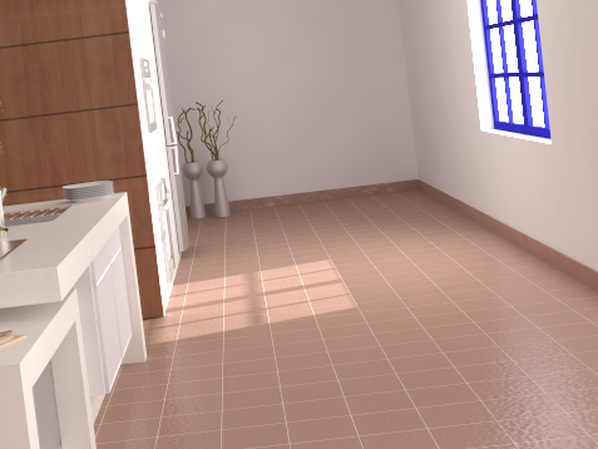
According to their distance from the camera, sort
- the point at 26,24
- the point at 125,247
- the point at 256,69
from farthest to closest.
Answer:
1. the point at 256,69
2. the point at 26,24
3. the point at 125,247

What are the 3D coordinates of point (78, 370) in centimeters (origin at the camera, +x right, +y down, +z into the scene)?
(-72, 47, 361)

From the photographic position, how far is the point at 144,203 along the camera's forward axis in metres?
6.15

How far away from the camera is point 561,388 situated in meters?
4.25

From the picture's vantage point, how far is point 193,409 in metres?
4.43

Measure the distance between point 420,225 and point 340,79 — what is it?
2653 millimetres

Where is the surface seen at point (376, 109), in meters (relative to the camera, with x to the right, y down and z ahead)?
(0.76, -1.12, 10.89)

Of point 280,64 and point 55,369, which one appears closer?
point 55,369

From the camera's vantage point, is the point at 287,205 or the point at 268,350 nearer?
the point at 268,350

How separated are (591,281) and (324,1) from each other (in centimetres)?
558

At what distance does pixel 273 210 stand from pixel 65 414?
706 cm

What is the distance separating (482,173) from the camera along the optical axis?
812 centimetres

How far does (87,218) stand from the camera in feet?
14.1

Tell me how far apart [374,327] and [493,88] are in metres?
2.97

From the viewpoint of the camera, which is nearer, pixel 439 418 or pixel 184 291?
pixel 439 418

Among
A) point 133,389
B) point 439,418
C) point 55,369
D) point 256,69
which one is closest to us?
point 55,369

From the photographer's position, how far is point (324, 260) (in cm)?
754

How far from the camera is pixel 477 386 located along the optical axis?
436cm

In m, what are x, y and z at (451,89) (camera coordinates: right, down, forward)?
(1.19, -1.06, 8.78)

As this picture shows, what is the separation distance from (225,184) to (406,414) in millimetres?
6948

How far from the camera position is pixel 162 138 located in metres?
7.80

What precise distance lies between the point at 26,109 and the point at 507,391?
3142mm

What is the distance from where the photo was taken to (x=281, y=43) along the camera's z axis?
10.7 metres
